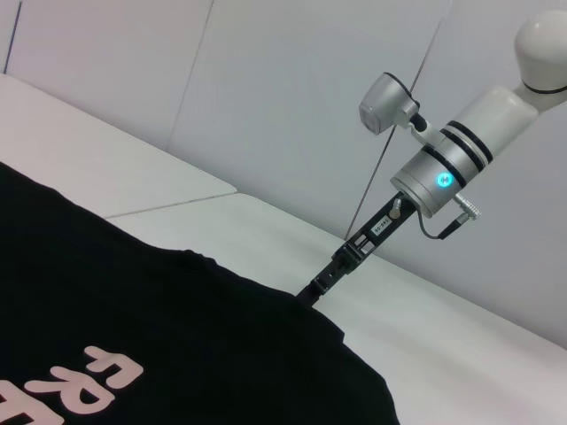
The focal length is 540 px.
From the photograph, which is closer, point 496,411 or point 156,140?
point 496,411

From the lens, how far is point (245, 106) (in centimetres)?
91.1

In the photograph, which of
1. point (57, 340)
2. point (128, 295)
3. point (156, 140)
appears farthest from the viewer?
point (156, 140)

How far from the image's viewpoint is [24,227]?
507 mm

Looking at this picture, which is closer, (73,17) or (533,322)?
(533,322)

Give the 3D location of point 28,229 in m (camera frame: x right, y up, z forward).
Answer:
(-0.232, -0.013, 0.509)

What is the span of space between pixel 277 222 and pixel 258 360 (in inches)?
16.16

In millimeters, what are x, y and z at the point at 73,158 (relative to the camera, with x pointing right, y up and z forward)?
(-282, 80, 754)

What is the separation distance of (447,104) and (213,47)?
393 millimetres

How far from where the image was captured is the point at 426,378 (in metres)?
0.532

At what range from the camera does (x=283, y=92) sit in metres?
0.883

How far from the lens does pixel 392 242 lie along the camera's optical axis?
0.864 meters

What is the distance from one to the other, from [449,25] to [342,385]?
56.4cm

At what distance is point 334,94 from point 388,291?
0.326 meters

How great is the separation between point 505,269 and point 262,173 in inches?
16.18

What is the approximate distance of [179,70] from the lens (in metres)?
0.941

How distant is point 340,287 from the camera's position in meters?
0.676

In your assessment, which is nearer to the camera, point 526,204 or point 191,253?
point 191,253

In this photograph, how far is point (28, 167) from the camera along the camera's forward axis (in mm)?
658

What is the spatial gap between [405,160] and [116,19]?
1.845 ft

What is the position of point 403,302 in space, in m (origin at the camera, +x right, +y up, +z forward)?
(0.166, -0.114, 0.711)

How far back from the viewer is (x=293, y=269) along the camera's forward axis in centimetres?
67.1

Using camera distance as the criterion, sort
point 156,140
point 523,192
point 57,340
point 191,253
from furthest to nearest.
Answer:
point 156,140 > point 523,192 > point 191,253 > point 57,340
